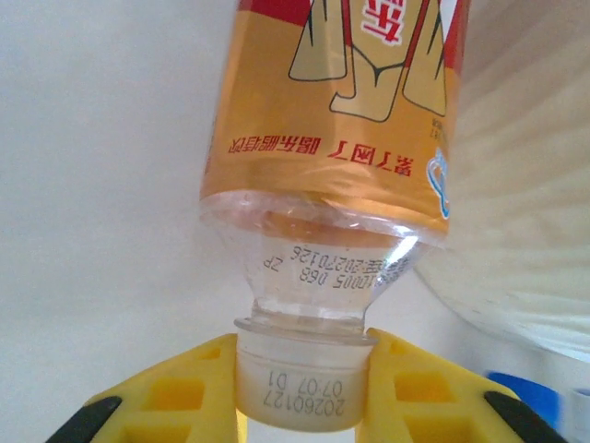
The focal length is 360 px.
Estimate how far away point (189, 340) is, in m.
0.152
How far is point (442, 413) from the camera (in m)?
0.058
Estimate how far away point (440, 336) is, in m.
0.186
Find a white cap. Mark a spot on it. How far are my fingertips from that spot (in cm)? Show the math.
Where the fingertips would meet: pixel (301, 356), depth ≈ 9.4 cm
White cap: pixel (300, 382), depth ≈ 6.8 cm
Ahead = object depth − fingertip depth = 6.8 − 9.4 = -2.6 cm
Right of the fingertips ≈ -0.1 cm
Down from the fingertips ≈ -0.4 cm
Total distance = √(ahead² + right² + down²) = √((-2.6)² + (-0.1)² + (-0.4)²) = 2.6 cm
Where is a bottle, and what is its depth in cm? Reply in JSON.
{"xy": [324, 194], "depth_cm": 6.7}
